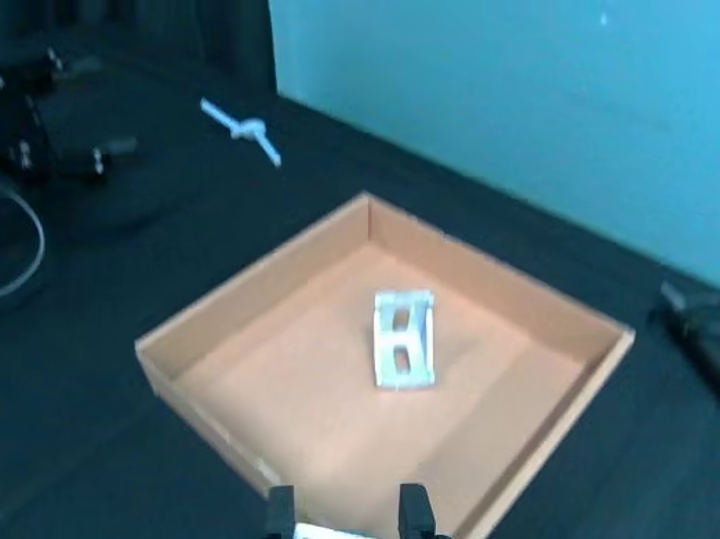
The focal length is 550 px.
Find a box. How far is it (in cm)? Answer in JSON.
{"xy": [262, 364], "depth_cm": 34.5}
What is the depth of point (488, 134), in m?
0.77
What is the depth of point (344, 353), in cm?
34.9
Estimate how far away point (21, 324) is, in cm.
37.5
